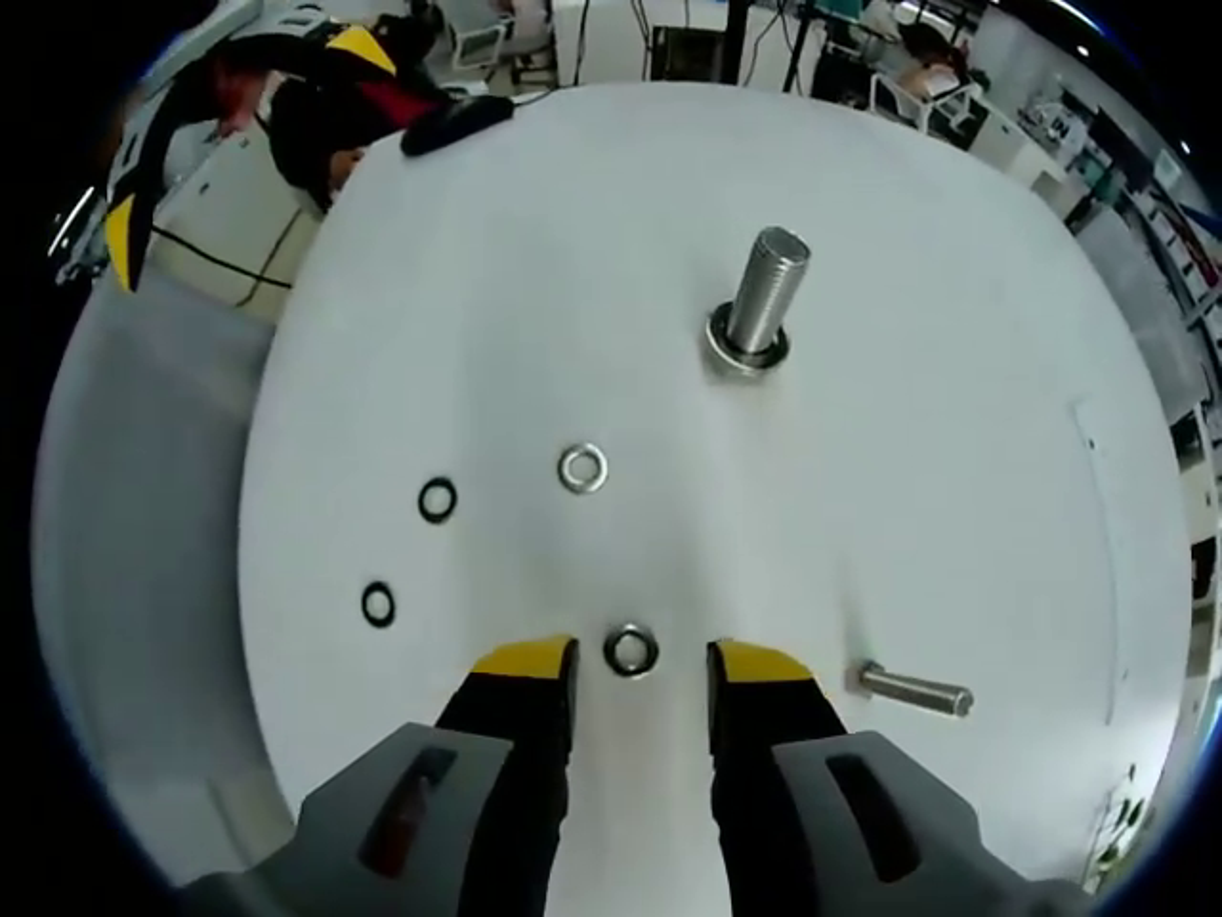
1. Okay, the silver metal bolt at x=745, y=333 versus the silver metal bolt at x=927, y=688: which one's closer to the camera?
silver metal bolt at x=927, y=688
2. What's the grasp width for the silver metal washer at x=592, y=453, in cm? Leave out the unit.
1.8
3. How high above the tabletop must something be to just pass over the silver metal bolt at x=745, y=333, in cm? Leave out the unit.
6.6
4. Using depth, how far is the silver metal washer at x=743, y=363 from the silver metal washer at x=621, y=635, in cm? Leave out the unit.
11.1
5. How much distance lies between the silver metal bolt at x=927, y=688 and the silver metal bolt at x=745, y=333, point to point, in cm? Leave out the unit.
14.0
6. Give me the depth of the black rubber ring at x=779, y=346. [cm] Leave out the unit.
15.2
